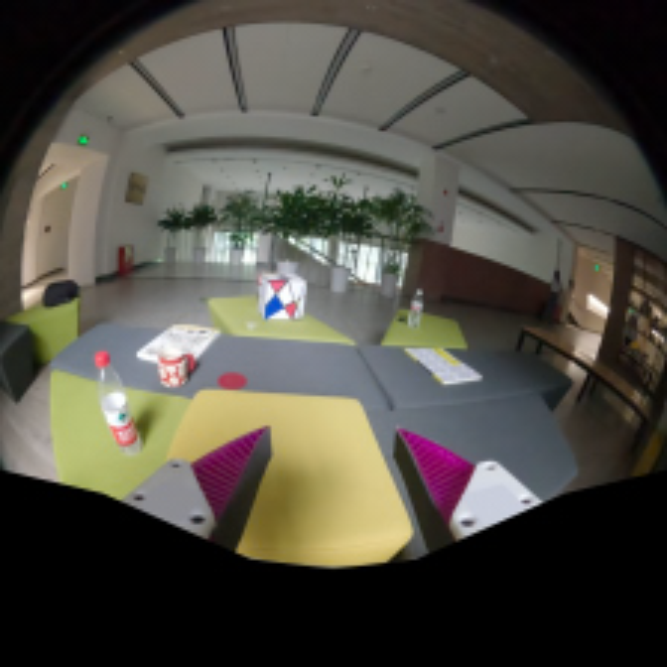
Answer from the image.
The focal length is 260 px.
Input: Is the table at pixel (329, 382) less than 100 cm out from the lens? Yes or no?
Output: Yes.
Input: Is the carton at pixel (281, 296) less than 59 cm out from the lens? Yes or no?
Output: No.
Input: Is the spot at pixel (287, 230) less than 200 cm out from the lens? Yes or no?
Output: No.
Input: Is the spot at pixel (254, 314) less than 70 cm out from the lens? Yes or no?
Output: No.
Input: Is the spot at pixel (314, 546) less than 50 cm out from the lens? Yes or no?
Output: Yes.
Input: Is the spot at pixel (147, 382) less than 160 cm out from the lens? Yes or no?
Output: Yes.
